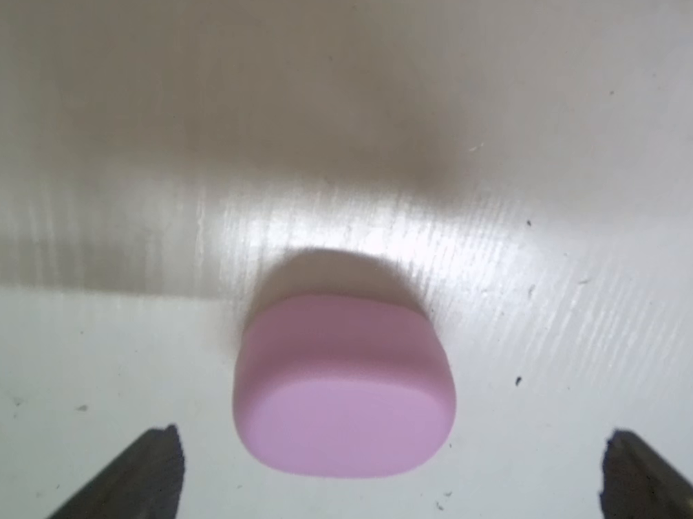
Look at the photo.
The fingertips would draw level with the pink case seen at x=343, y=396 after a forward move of 14 millimetres.
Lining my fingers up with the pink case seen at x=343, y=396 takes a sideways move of 11 millimetres left.
